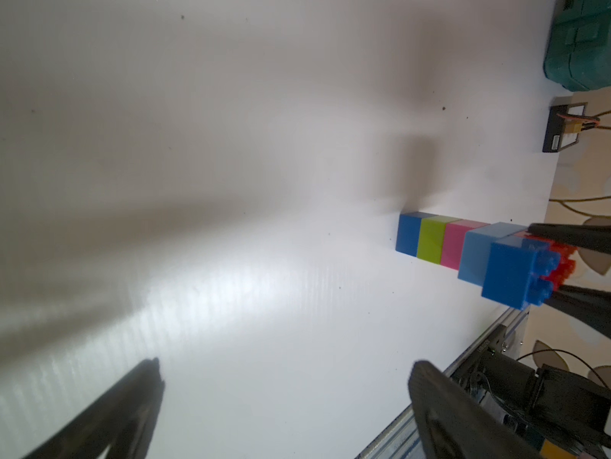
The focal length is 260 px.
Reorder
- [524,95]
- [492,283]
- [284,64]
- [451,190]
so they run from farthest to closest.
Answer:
[524,95] > [451,190] > [492,283] > [284,64]

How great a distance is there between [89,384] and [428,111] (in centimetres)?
27.7

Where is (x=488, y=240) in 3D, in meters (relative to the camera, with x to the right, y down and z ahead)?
(0.111, 0.006, 0.166)

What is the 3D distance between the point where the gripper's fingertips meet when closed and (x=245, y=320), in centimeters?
6.0

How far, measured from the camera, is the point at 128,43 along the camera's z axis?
9.0cm

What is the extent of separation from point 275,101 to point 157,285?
0.339 feet

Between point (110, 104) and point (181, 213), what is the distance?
0.154ft

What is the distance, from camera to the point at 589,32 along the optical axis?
13.31 inches

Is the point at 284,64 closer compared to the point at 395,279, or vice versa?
the point at 284,64

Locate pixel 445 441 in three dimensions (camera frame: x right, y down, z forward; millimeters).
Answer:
(43, 61, 83)

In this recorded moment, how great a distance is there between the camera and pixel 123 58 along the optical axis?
0.090 m

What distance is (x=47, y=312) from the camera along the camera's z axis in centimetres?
9.1

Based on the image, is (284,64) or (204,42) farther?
(284,64)

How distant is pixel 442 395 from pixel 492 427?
1.4 cm

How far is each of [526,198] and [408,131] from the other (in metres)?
0.372

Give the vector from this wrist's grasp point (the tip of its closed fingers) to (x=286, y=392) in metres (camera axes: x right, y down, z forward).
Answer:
(-0.007, 0.059, 0.088)

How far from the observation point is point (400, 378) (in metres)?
0.293

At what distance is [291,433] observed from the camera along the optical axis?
19.5 cm

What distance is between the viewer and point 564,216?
1.927 feet

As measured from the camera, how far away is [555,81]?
39.5 centimetres

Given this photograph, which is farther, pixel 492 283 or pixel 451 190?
pixel 451 190

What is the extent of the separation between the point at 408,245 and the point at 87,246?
216 mm

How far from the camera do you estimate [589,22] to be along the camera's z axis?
0.341 m

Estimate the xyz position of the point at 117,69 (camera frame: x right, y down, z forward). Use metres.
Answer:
(-0.070, -0.056, 0.090)

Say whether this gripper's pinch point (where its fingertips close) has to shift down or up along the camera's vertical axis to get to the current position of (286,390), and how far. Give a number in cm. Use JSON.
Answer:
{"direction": "down", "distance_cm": 5.8}

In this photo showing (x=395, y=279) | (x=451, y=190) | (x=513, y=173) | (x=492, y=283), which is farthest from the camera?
(x=513, y=173)

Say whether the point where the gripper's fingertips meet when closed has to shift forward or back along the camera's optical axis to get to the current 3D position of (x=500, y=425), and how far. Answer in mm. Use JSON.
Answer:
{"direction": "back", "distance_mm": 26}
